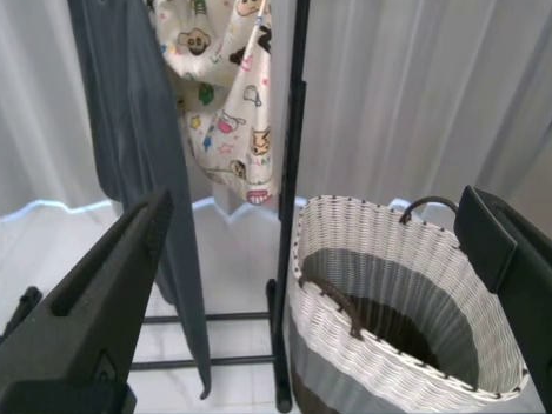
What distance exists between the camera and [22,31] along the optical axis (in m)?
1.086

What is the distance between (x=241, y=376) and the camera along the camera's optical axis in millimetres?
991

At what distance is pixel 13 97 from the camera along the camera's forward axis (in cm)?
121.4

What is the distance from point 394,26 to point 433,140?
1.556ft

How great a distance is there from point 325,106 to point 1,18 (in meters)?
0.982

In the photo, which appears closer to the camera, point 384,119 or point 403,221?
point 403,221

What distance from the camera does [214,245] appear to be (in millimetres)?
1350

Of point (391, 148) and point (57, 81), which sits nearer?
point (57, 81)

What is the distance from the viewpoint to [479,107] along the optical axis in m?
1.350

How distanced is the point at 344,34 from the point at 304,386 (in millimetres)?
994

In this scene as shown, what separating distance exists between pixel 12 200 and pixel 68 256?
375 mm

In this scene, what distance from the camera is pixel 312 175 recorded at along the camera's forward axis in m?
1.489

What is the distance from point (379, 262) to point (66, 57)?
107.9 cm

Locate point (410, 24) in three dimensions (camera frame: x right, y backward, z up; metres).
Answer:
(0.419, -1.153, 0.569)

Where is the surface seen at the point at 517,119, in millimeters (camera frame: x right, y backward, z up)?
(916, -1388, 332)

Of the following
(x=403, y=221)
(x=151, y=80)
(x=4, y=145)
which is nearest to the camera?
(x=151, y=80)

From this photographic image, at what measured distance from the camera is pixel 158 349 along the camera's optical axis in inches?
40.63

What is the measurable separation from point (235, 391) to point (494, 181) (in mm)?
1346

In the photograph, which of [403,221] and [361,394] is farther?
[403,221]

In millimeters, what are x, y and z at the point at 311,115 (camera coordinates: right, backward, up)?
(127, -1325, 320)

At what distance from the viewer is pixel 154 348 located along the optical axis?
1.031 metres

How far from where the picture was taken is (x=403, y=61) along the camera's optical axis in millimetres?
1223

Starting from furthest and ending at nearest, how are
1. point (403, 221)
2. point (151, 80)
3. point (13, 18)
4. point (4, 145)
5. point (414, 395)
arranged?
point (4, 145) → point (13, 18) → point (403, 221) → point (414, 395) → point (151, 80)
